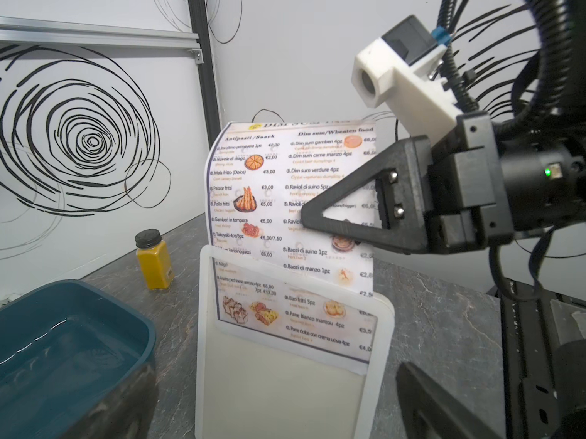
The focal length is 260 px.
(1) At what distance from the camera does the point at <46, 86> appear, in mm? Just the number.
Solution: 437
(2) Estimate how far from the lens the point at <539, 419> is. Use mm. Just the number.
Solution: 307
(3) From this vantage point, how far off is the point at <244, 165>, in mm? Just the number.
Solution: 211
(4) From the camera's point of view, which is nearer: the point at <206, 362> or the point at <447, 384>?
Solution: point at <206, 362>
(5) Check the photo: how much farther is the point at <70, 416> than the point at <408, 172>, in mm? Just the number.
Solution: 134
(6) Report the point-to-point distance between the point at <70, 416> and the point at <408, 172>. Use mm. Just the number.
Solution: 439
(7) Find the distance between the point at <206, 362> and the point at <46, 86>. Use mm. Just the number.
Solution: 545
